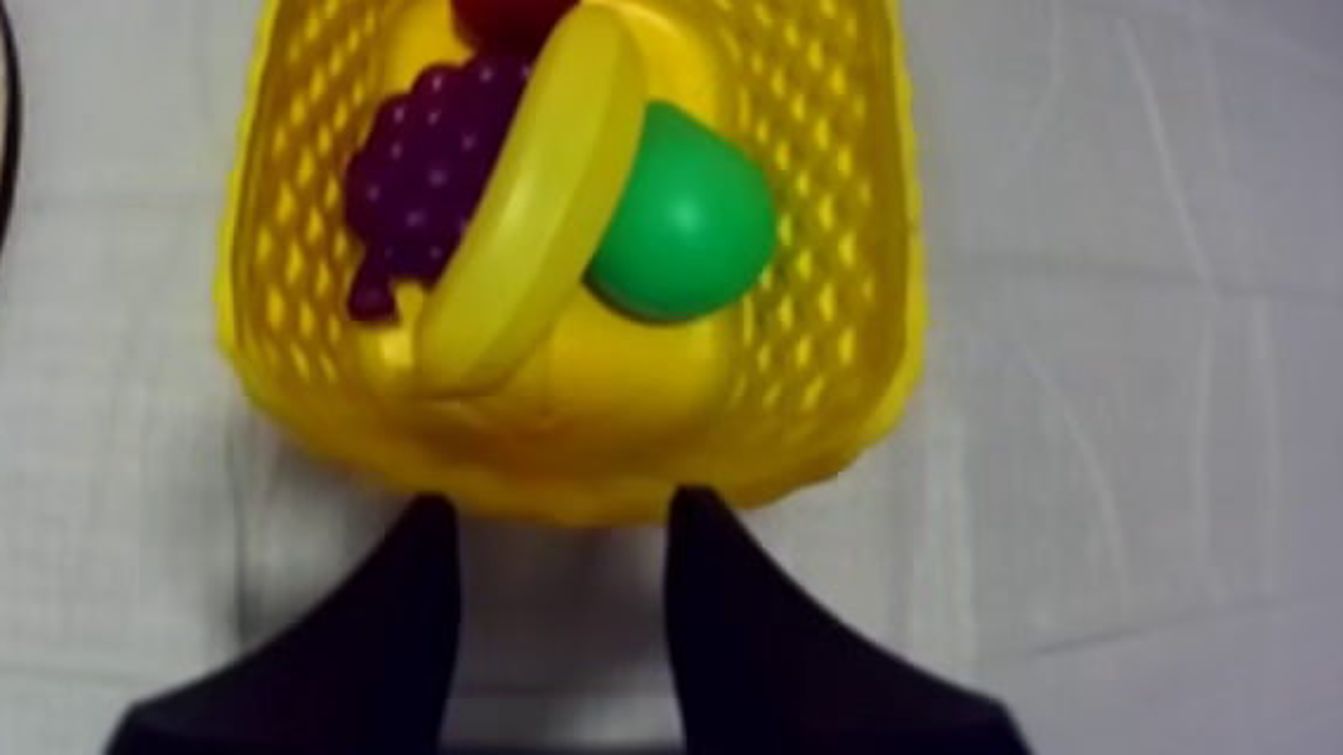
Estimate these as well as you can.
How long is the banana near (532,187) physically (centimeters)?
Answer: ~12.4 cm
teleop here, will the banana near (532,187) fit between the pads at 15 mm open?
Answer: no
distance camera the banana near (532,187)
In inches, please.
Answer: ~10.0 in
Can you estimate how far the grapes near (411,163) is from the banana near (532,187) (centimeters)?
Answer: ~4.6 cm
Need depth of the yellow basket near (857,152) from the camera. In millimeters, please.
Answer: ~273 mm
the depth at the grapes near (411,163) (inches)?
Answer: ~10.9 in
